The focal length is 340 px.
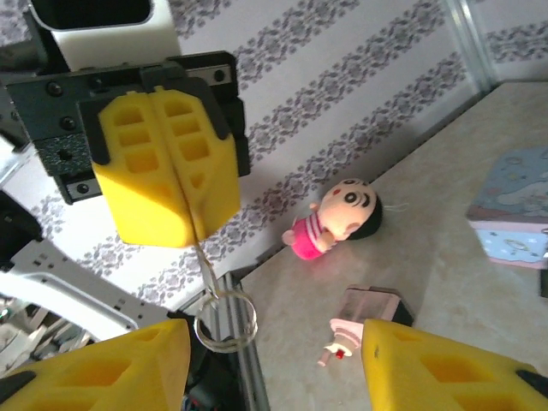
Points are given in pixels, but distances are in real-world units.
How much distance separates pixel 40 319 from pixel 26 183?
2.464 feet

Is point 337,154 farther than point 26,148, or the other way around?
point 337,154

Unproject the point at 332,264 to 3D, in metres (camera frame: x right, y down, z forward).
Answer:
(0.102, 0.096, 0.589)

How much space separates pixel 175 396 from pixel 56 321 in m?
1.34

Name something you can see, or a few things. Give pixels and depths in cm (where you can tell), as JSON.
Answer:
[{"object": "key", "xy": [203, 265]}, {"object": "lilac tin", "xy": [514, 206], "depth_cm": 35.8}, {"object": "small doll", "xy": [342, 215], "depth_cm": 55.1}, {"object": "small wire ring", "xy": [224, 321]}]

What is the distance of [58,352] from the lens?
1.14 m

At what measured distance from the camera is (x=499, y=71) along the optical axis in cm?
72.0

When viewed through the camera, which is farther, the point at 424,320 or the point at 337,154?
the point at 337,154

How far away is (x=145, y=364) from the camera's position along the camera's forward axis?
66 mm

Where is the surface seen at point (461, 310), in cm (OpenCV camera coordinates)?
(21.6, 11.7, 38.5)

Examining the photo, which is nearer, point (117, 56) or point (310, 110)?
point (117, 56)

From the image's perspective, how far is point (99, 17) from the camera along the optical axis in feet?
0.43

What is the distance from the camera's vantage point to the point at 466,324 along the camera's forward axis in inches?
14.55

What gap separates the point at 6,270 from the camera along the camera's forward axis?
36.3cm

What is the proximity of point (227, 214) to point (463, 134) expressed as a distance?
0.67 metres

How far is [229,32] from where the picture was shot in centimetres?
62.9

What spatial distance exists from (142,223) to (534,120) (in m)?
0.67

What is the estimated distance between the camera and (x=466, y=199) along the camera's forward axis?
0.52 metres
